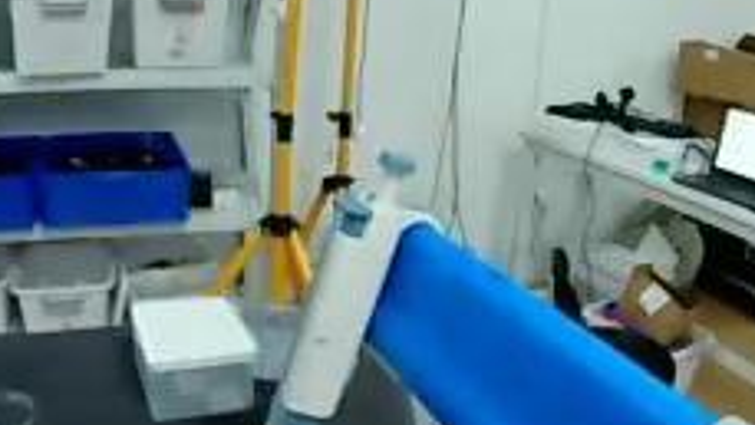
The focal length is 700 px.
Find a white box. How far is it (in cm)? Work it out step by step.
Location: (199, 347)
Endpoints: (140, 365), (254, 346)
Apparent size = sqrt((254 - 140)**2 + (365 - 346)**2) = 116 px
Physical size ~ 10.7 cm
Distance = focal length * physical size / apparent size = 700 * 10.7 / 116 = 64.6 cm
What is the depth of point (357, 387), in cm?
70.8
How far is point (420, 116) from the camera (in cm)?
265.6
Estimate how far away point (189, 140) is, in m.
2.435
